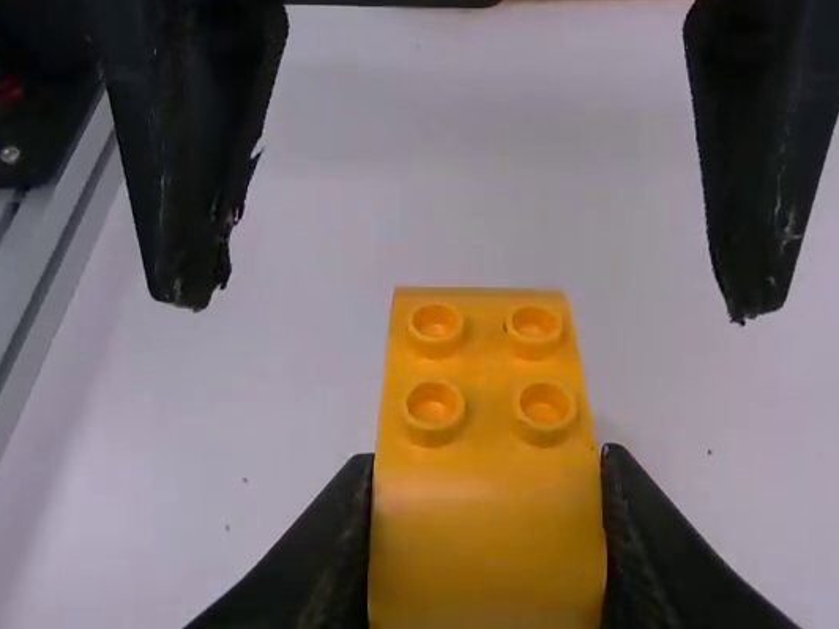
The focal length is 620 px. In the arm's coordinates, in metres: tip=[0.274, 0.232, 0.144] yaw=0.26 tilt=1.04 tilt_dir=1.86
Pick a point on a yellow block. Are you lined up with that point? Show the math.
Yellow block: at (488, 543)
Spot straight below the gripper: (490, 484)
Error right in the picture ≈ 0.001 m
Error up in the picture ≈ -0.009 m
Picture right, in the arm's axes = (cos(yaw), sin(yaw)) = (cos(0.26), sin(0.26)) = (0.966, 0.257)
Picture up, in the arm's axes = (-sin(yaw), cos(yaw)) = (-0.257, 0.966)
Move = error right × picture right + error up × picture up = 0.001 × (0.966, 0.257) + (-0.009) × (-0.257, 0.966) = (0.003, -0.008) m
New position = tip + move = (0.274, 0.232) + (0.003, -0.008) = (0.277, 0.224) m
Length of the move = √(0.003² + (-0.008)²) = 0.009 m
Lined up (within 0.02 m)? 0.009 < 0.02, so yes
